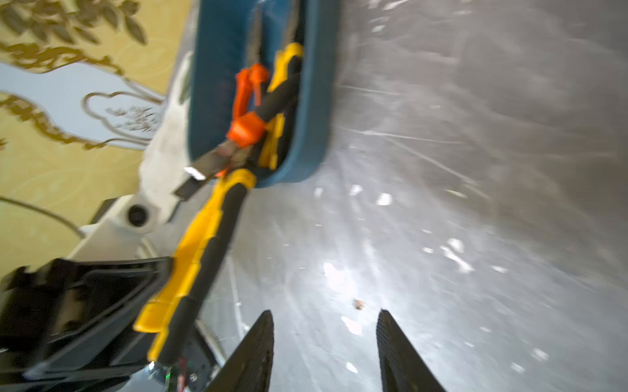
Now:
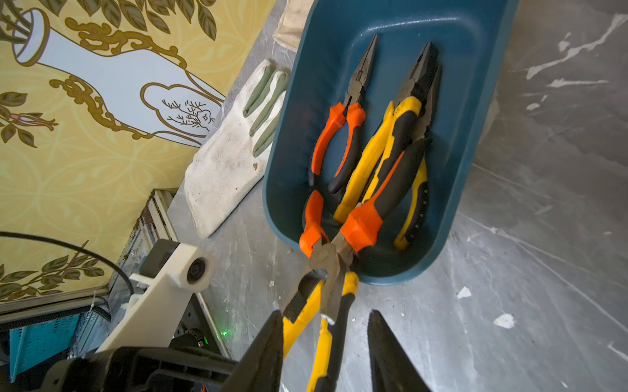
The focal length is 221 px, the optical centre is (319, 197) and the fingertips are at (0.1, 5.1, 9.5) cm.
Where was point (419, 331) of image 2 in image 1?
[330, 233]
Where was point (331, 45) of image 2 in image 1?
[228, 20]
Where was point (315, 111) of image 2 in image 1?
[231, 82]
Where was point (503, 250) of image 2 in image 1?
[375, 145]
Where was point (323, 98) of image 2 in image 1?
[232, 67]
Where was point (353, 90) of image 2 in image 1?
[251, 53]
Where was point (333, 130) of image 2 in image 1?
[246, 94]
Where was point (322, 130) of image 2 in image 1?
[236, 94]
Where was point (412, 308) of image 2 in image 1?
[323, 216]
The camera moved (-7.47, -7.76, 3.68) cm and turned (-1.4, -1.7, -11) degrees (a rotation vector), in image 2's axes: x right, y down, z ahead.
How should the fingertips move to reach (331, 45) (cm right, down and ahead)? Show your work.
Match in image 1: (228, 20)
Lens distortion: small
With the camera's turn undone = (228, 20) rotated by (1.4, 1.7, 11) degrees = (270, -1)
Shift in x = 270 - 331 = -61 px
Pixels from centre = 270 - 319 = -49 px
Depth = (focal length * move right - pixels from centre * move ahead) / shift = (221 * (-7.47) - (-49) * 3.68) / (-61) = (-1650.87 - (-180.32)) / (-61) = -1470.55 / (-61) = 24.1 cm
Right of the camera ≈ 1.2 cm
Down from the camera ≈ -15.4 cm
From the fingertips = (right, down, depth) - fingertips = (1.2, -15.4, 24.1) - (0.1, 5.1, 9.5) = (1.1, -20.5, 14.6) cm
Between the fingers? no
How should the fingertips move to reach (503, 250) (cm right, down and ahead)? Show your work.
Match in image 1: (375, 145)
Lens distortion: small
With the camera's turn undone = (375, 145) rotated by (1.4, 1.7, 11) degrees = (392, 151)
Shift in x = 392 - 503 = -111 px
Pixels from centre = 392 - 319 = 73 px
Depth = (focal length * move right - pixels from centre * move ahead) / shift = (221 * (-7.47) - 73 * 3.68) / (-111) = (-1650.87 - 268.64) / (-111) = -1919.51 / (-111) = 17.3 cm
Right of the camera ≈ 14.4 cm
Down from the camera ≈ 3.9 cm
From the fingertips = (right, down, depth) - fingertips = (14.4, 3.9, 17.3) - (0.1, 5.1, 9.5) = (14.3, -1.2, 7.8) cm
Between the fingers? no
